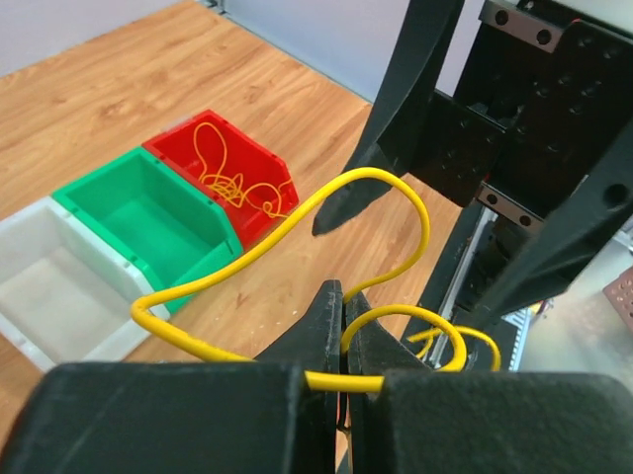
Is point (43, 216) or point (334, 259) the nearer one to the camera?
point (43, 216)

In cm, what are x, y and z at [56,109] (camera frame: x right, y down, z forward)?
(-38.5, -19.0, 65.8)

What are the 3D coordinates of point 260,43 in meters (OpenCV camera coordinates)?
(-0.113, -0.396, 0.885)

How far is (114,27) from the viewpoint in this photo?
2.606 feet

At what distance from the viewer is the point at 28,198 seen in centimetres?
56.3

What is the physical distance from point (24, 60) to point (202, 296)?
48.8 cm

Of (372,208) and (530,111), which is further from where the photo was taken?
(372,208)

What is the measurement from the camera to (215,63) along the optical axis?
812 millimetres

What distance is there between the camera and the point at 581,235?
14.7cm

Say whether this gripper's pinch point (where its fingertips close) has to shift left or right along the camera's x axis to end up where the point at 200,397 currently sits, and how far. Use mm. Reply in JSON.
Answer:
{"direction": "left", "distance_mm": 19}

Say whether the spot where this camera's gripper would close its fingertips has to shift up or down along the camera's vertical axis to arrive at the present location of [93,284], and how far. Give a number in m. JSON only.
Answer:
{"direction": "down", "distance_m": 0.036}

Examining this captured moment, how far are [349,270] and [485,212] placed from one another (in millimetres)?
301

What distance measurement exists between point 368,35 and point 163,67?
1.310 ft

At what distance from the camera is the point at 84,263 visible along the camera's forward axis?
524 millimetres

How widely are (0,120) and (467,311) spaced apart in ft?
2.36

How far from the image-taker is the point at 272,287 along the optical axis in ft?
1.87

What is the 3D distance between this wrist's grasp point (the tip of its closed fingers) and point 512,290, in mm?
65

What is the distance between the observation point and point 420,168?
0.754 ft

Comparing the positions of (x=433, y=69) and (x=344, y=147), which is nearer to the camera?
(x=433, y=69)

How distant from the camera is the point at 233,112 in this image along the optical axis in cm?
74.8

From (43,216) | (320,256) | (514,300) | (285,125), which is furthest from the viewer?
(285,125)

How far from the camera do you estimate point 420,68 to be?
180 millimetres

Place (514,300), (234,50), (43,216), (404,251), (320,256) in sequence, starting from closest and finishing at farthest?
1. (514,300)
2. (43,216)
3. (320,256)
4. (404,251)
5. (234,50)

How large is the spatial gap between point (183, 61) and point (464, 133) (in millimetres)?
718

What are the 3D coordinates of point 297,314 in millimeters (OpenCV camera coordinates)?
(-24, 101, 557)

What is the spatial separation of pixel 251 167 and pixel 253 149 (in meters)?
0.03

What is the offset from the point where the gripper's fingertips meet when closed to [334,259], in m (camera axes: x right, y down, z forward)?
(0.018, 0.012, 0.471)
